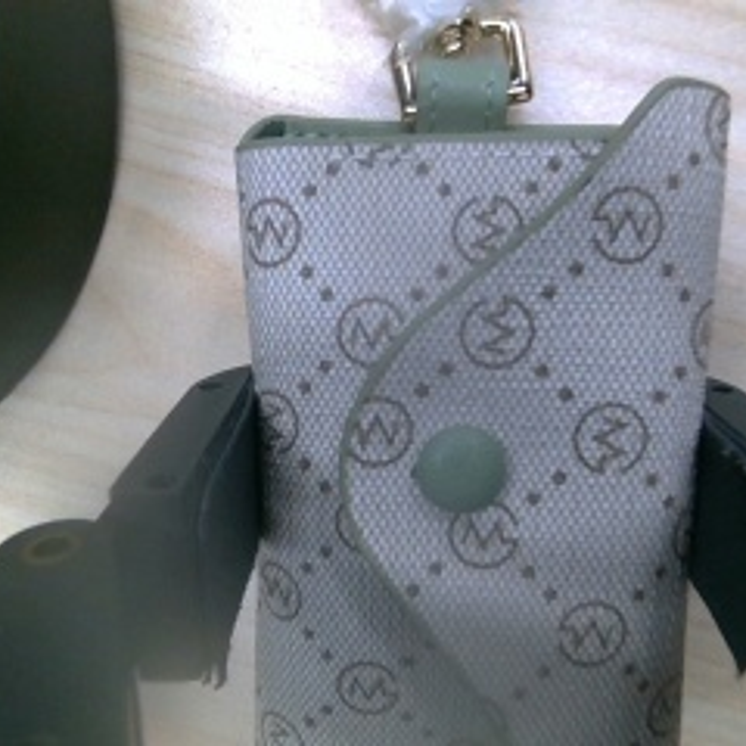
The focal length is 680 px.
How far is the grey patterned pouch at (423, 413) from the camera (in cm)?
7.3
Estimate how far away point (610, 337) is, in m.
0.067
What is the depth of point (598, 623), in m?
0.071
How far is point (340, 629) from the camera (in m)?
0.078
